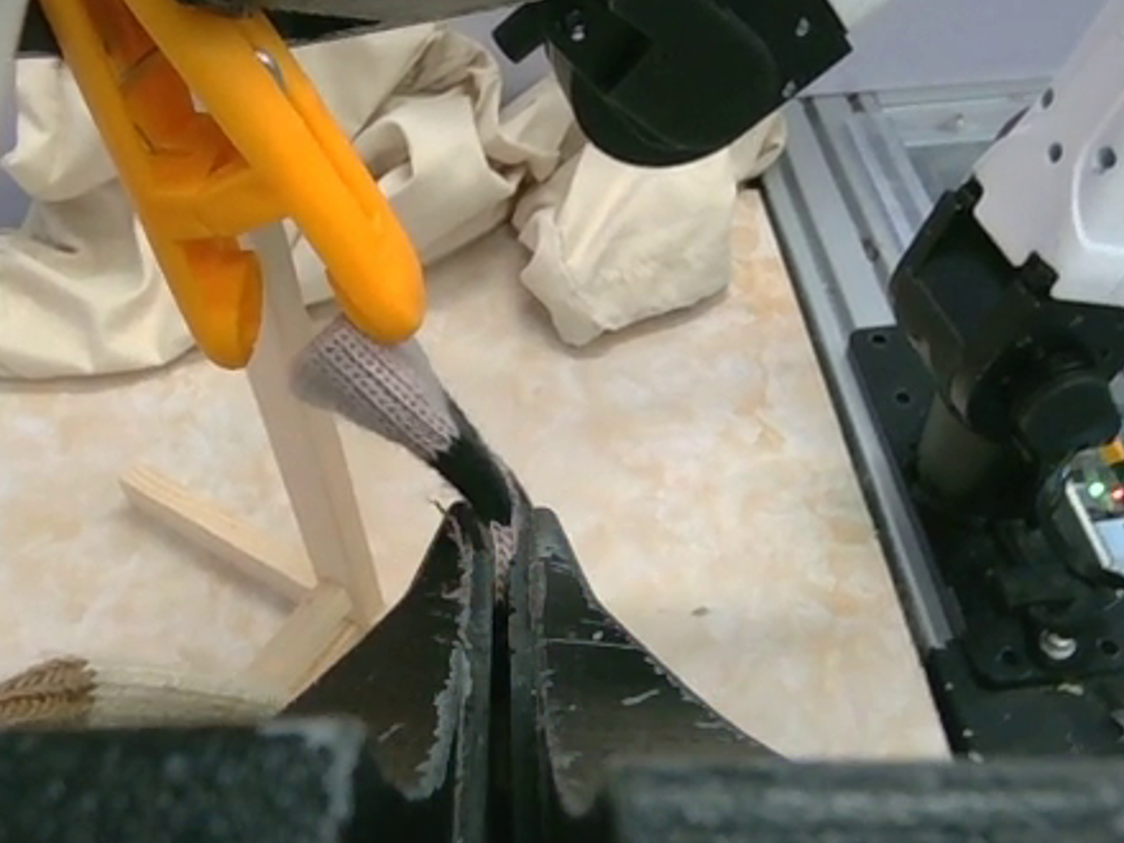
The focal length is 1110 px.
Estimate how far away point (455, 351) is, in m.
0.585
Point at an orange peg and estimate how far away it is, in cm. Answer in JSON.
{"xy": [220, 167], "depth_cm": 10.8}
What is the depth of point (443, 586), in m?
0.115
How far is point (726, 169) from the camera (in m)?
0.590
